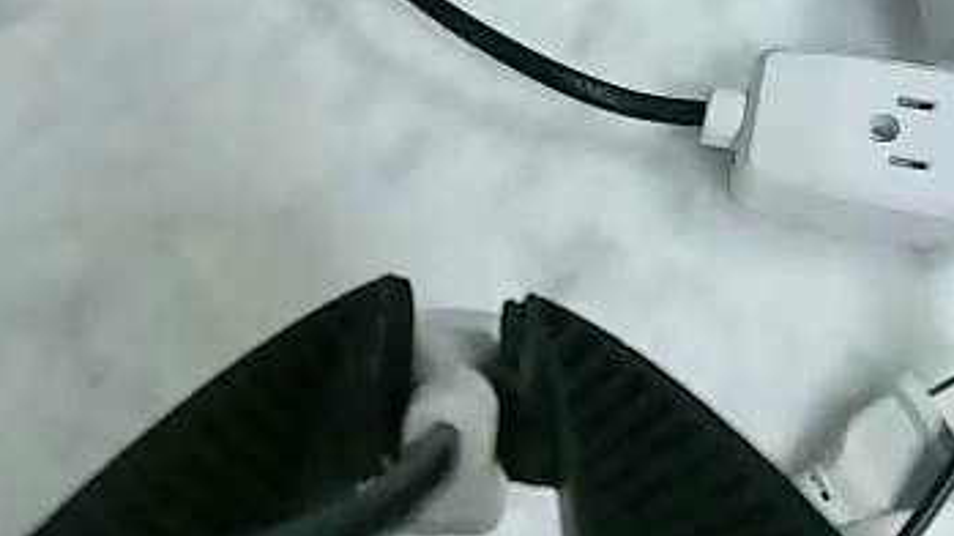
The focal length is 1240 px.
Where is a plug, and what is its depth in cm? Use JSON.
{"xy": [854, 143], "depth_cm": 22.5}
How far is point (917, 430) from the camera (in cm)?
21.1
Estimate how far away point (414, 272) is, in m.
0.24
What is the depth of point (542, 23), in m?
0.27
